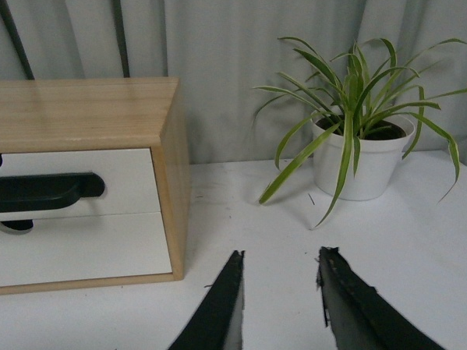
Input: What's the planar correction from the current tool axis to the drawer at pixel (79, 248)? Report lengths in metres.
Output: 0.205 metres to the left, 0.183 metres down
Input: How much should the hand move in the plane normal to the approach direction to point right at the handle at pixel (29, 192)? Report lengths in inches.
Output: 8.5 inches to the left, 3.4 inches down
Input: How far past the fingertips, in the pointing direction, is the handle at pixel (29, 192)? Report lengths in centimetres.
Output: 17.8 centimetres
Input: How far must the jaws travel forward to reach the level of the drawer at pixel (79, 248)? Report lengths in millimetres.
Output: 208 millimetres
